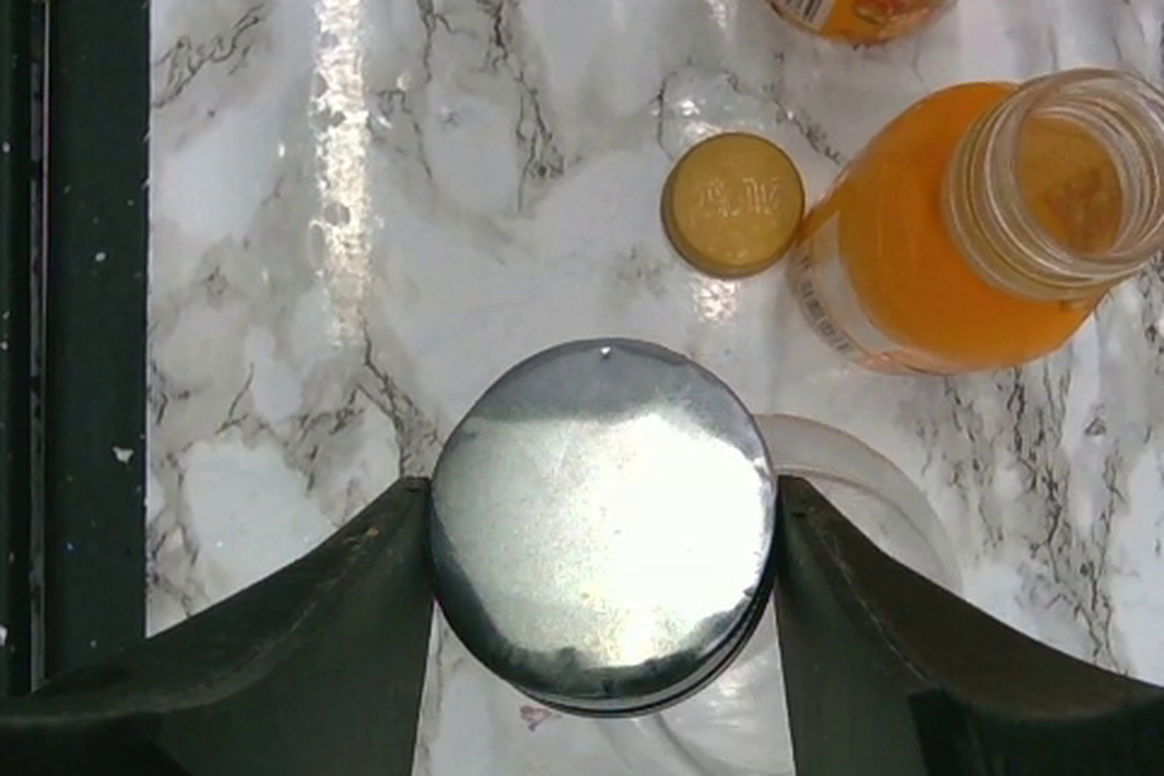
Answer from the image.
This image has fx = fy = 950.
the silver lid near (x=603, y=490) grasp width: 4.8 centimetres
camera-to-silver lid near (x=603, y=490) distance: 13.3 centimetres
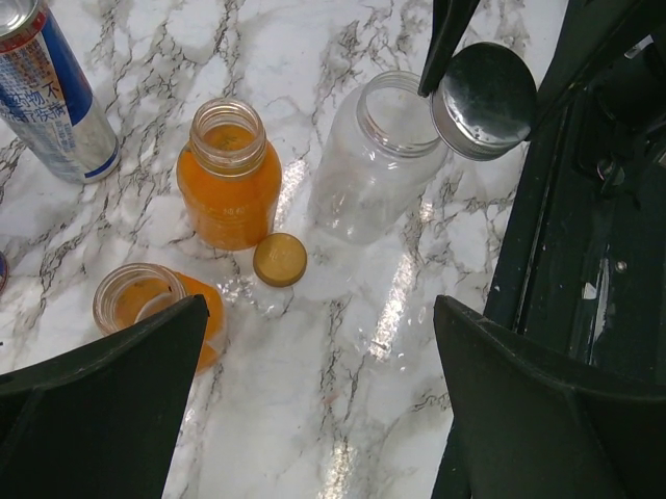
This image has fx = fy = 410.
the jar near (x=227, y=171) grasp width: 6.0 centimetres
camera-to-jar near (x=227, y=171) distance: 21.5 centimetres
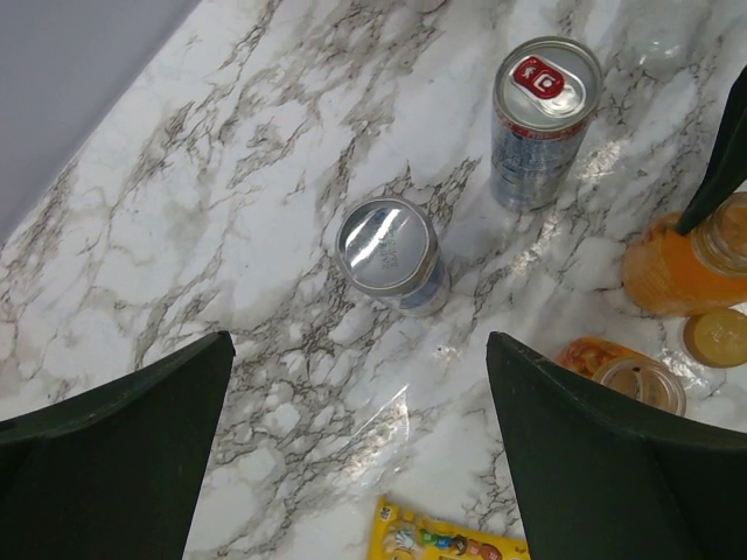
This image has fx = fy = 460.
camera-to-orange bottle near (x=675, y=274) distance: 24.9 centimetres
